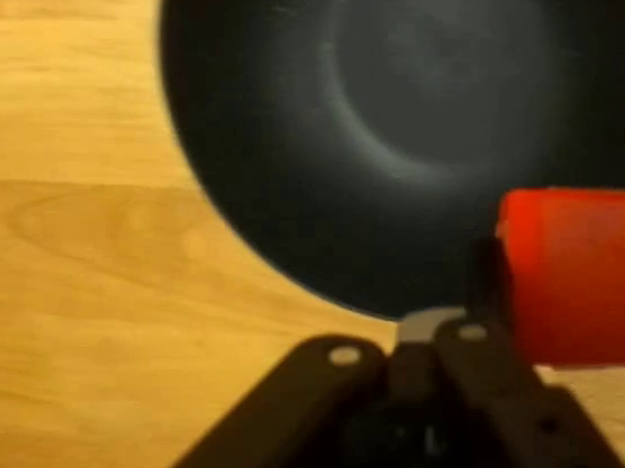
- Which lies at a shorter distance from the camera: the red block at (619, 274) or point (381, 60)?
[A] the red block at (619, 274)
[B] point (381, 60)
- A
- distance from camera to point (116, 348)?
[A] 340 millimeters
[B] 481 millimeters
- B
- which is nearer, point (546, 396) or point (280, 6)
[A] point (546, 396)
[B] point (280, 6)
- A
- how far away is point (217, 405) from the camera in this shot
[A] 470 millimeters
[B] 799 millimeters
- A
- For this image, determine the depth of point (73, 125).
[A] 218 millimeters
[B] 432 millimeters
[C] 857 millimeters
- B
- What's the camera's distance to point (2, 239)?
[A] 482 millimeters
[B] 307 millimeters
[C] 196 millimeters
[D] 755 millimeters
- A
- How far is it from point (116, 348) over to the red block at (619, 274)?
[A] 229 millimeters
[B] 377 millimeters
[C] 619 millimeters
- B
